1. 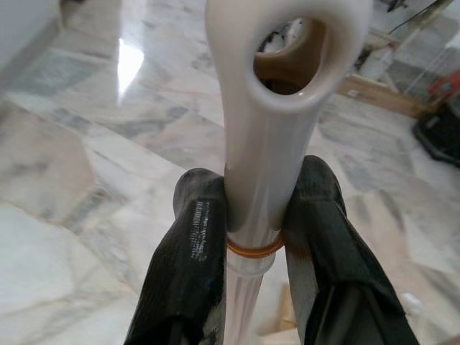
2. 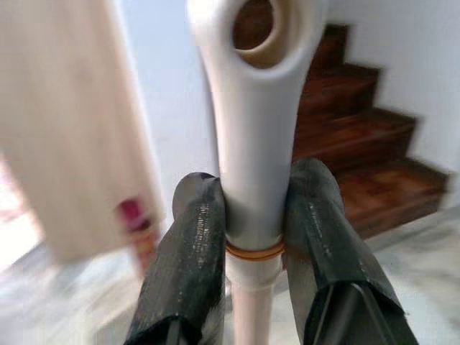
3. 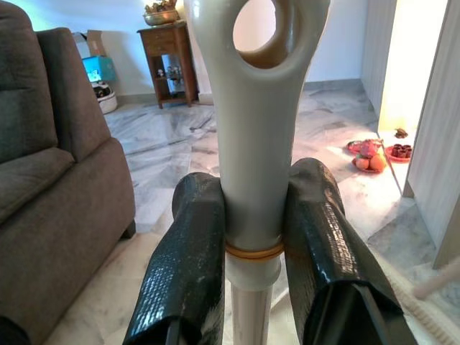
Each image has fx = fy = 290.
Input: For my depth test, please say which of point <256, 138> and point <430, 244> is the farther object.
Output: Point <430, 244>
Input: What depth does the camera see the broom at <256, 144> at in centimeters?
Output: 7.1cm
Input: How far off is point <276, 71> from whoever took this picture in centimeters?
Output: 6.2cm
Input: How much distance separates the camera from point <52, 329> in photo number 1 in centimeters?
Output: 64.4cm
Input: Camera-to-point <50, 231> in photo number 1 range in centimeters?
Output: 77.7cm
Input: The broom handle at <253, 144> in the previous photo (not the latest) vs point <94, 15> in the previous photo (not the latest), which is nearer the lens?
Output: The broom handle at <253, 144> in the previous photo (not the latest)
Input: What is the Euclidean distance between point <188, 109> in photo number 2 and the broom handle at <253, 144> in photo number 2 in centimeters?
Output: 52.6cm
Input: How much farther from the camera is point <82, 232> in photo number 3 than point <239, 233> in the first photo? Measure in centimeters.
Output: 80.7cm
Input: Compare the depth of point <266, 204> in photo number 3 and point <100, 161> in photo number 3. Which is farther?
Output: Point <100, 161> in photo number 3
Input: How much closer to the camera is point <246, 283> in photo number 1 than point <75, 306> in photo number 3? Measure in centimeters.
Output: 85.8cm
